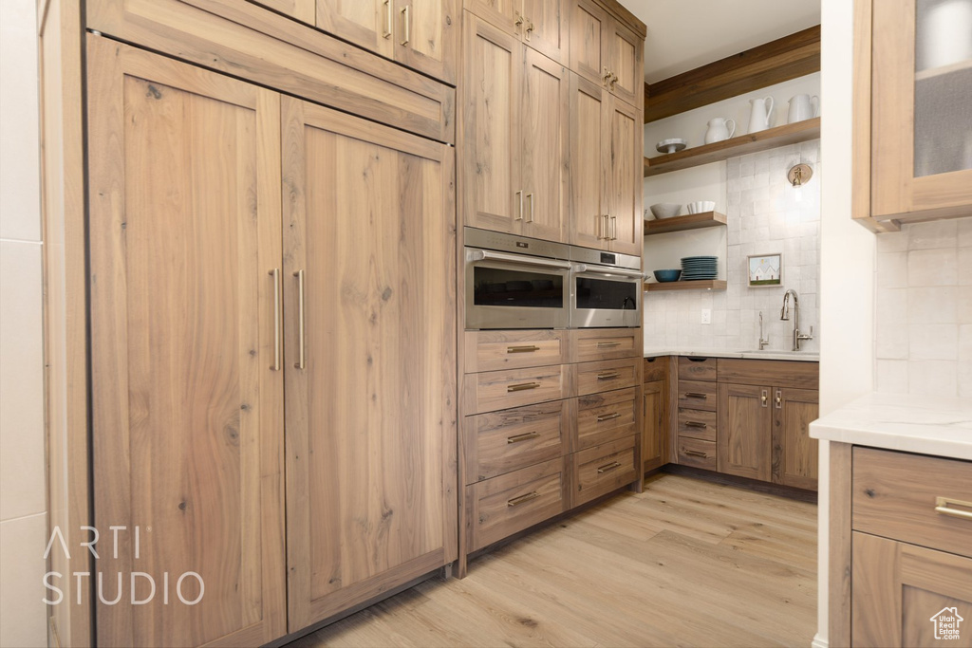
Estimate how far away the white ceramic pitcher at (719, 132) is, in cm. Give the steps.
Edges: (706, 130), (735, 130)
True size ≈ 21.0 cm
Apparent size = 735 - 706 = 29 px
Focal length ≈ 500 px
Distance from the camera = focal length * true size / apparent size = 500 * 21.0 / 29 = 362.1 cm
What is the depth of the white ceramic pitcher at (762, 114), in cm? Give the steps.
Edges: (763, 97), (759, 131)
True size ≈ 23.8 cm
Apparent size = sqrt((763 - 759)^2 + (131 - 97)^2) = 34 px
Distance from the camera = focal length * true size / apparent size = 500 * 23.8 / 34 = 350.0 cm
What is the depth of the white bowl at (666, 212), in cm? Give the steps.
Edges: (650, 210), (682, 206)
True size ≈ 24.6 cm
Apparent size = sqrt((682 - 650)^2 + (210 - 206)^2) = 32 px
Distance from the camera = focal length * true size / apparent size = 500 * 24.6 / 32 = 384.4 cm
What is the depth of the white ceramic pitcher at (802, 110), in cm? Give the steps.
Edges: (788, 108), (818, 108)
True size ≈ 19.9 cm
Apparent size = 818 - 788 = 30 px
Distance from the camera = focal length * true size / apparent size = 500 * 19.9 / 30 = 331.7 cm
